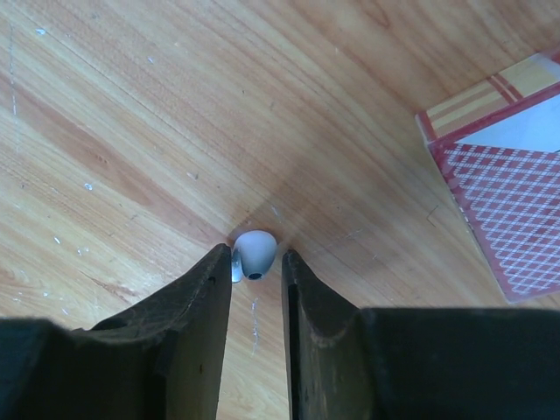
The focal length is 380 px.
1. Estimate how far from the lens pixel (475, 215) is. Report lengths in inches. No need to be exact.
The depth is 4 in.
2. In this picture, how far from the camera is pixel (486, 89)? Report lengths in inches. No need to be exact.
I'd estimate 4 in.
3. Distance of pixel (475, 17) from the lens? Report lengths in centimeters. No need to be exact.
Approximately 9 cm.
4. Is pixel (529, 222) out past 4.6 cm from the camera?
yep
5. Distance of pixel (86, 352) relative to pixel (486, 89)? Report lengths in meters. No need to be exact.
Just about 0.10 m.
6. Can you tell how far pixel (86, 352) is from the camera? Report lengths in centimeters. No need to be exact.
I'd estimate 4 cm.
